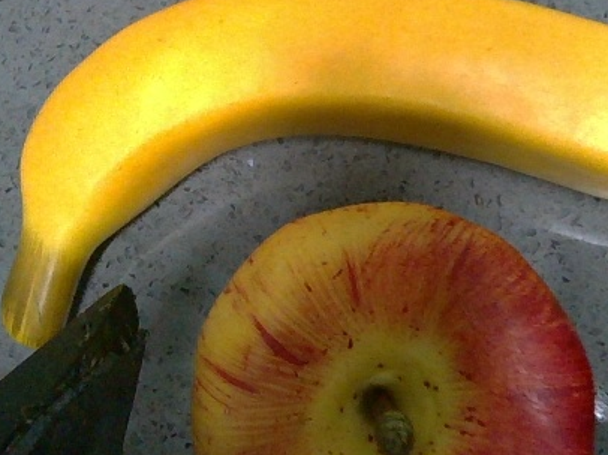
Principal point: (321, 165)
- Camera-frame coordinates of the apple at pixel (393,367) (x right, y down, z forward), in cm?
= [1.0, 2.9, 8.5]
